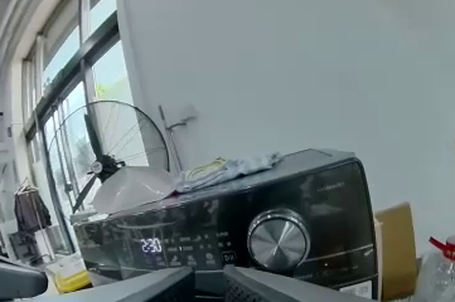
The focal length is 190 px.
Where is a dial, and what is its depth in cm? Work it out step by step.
Location: (277, 239)
Opposite edges: (247, 240), (309, 240)
Size in pixels = 309 - 247 = 62 px
Real size: about 6.5 cm
Depth = focal length * real size / size in pixels = 190 * 6.5 / 62 = 19.9 cm
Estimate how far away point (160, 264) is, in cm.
26.6
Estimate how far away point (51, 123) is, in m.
2.271
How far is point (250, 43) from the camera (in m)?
0.864
